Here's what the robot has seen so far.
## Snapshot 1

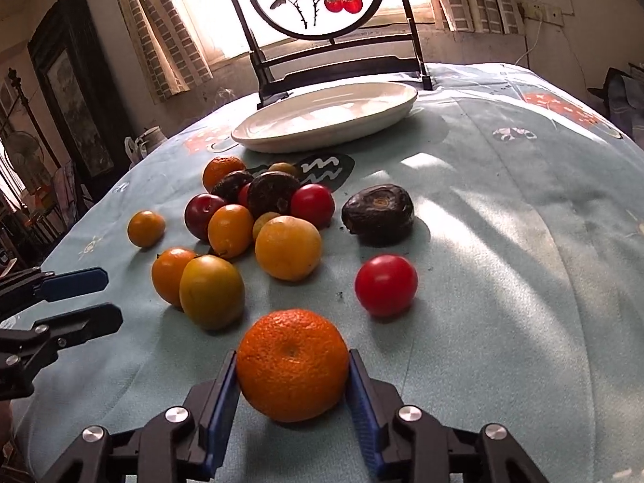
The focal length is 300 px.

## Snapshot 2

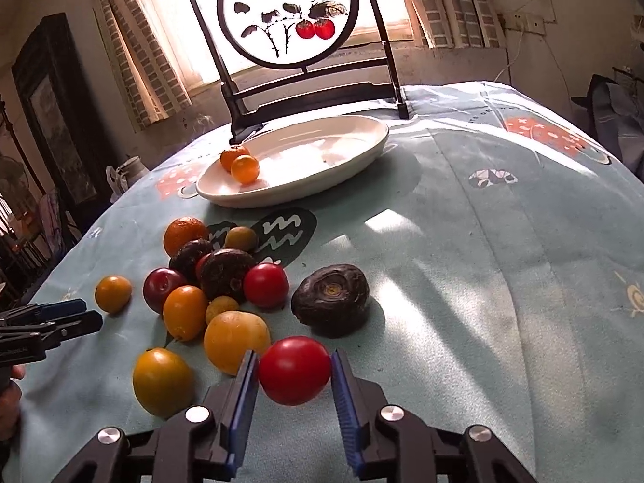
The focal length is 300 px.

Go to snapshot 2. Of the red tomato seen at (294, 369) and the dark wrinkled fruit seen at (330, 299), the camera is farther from the dark wrinkled fruit.
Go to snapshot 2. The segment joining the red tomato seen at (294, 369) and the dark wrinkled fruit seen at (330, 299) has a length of 2.6 inches.
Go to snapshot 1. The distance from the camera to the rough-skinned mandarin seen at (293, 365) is 3.9 inches.
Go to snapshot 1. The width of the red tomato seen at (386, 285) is 1.2 inches.
